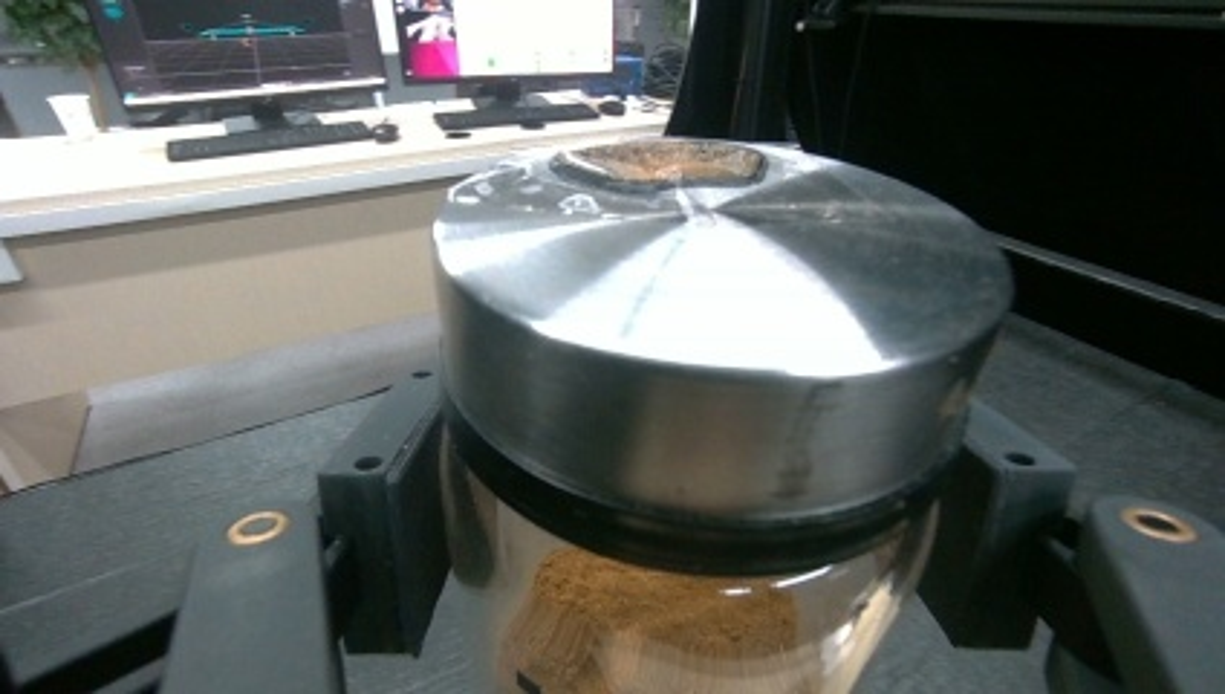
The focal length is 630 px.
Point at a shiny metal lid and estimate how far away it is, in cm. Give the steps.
Position in the image: (720, 316)
Endpoints: (443, 314), (985, 350)
Apparent span = sqrt((985 - 443)**2 + (350 - 314)**2) = 543 px
True span ~ 5.3 cm
Depth = focal length * true span / apparent span = 630 * 5.3 / 543 = 6.1 cm
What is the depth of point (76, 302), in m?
1.254
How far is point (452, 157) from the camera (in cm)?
145.1
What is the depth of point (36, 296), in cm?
121.9
